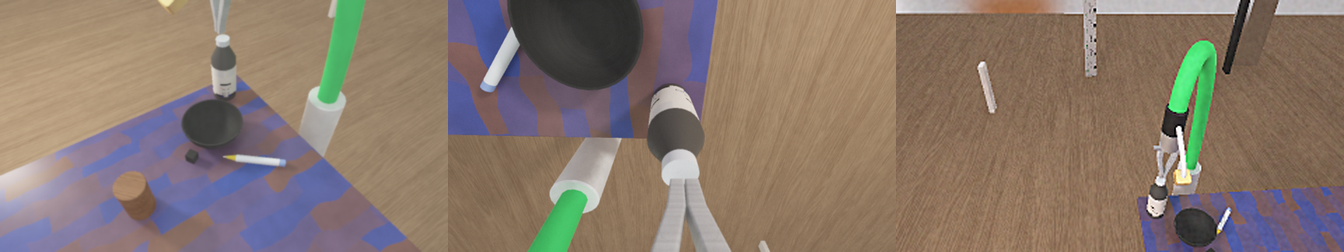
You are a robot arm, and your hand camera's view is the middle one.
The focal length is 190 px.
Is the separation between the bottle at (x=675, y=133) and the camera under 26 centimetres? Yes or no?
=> yes
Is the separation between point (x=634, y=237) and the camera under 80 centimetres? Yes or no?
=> no
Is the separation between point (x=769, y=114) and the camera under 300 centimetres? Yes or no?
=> yes
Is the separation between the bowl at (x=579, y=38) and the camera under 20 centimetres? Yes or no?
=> no
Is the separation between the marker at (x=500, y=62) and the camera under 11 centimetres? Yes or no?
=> no
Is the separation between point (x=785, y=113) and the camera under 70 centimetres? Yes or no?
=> no
